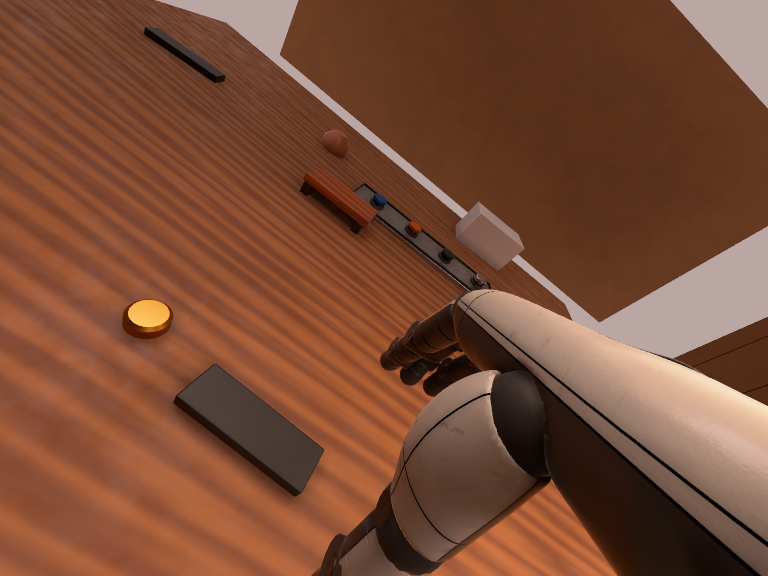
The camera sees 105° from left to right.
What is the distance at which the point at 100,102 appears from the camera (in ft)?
1.676

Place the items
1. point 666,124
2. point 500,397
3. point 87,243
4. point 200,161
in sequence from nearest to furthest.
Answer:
point 500,397
point 87,243
point 200,161
point 666,124

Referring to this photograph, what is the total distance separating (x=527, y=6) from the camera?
10.740 feet

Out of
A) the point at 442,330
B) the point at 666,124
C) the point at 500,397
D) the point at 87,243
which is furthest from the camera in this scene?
the point at 666,124

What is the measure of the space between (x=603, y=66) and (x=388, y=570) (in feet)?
15.982

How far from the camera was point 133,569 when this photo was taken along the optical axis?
0.223 metres

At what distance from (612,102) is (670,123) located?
2.330 feet

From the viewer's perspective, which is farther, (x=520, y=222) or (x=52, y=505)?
(x=520, y=222)

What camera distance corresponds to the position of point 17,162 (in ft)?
1.198

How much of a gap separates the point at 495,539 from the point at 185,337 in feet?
1.616

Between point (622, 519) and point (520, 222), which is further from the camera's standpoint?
point (520, 222)

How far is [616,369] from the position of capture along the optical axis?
3.00 inches

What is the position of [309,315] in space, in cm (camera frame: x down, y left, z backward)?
(4.4, 12.0, -47.8)

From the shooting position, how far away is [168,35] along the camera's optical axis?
782mm

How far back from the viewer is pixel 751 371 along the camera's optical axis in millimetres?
2842

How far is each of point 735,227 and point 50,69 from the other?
613.1 centimetres

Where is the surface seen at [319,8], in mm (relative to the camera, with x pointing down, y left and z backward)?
(-3514, 811, -3730)

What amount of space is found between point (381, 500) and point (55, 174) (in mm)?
550

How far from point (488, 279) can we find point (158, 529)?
101.5 centimetres

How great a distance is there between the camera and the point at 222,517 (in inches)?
10.61

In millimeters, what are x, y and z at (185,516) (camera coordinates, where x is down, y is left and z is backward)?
(198, 172, -257)

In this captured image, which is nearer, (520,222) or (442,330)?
(442,330)

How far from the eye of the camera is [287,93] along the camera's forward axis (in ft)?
3.544
